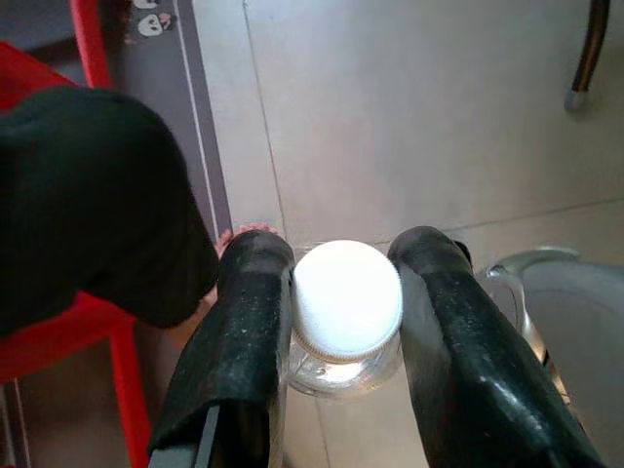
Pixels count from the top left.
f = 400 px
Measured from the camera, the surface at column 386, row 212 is 65 centimetres away.
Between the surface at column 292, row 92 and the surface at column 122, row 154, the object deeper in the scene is the surface at column 292, row 92.
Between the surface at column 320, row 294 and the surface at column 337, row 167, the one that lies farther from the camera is the surface at column 337, row 167.
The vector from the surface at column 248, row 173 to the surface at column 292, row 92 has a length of 16 centimetres.
